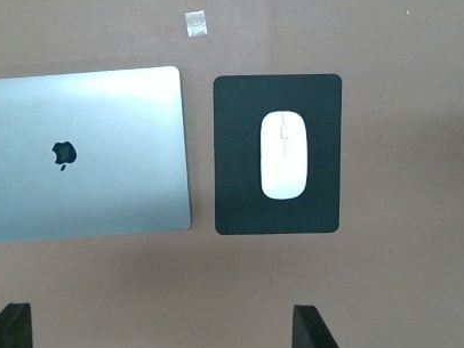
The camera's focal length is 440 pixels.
### In the wrist camera image, what side-to-side and up-down translation aligns the tool tip with the mouse at [286, 154]?
1. right by 0.13 metres, then up by 0.02 metres
2. left by 0.13 metres, then up by 0.02 metres
1

### In the wrist camera image, what side-to-side and up-down translation aligns the tool tip with the small pale tag at [193, 25]?
1. right by 0.01 metres, then down by 0.18 metres
2. right by 0.01 metres, then up by 0.18 metres
2

### After a 0.2 metres push forward along its pointing axis, is the end effector still shy of the small pale tag at [193, 25]?
1. Yes
2. No
1

